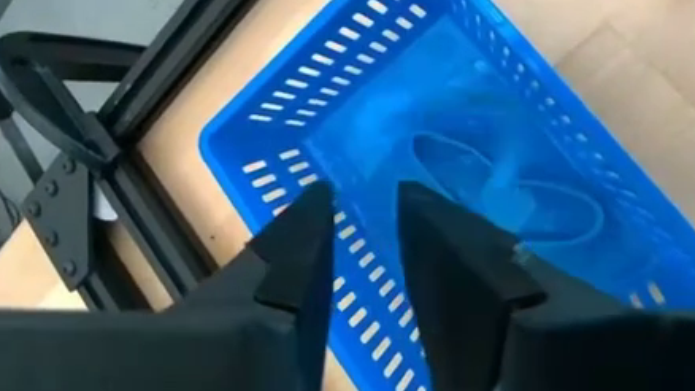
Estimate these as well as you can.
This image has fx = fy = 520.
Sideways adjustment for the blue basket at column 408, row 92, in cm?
right 2.7 centimetres
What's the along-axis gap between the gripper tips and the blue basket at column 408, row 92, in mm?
about 112 millimetres
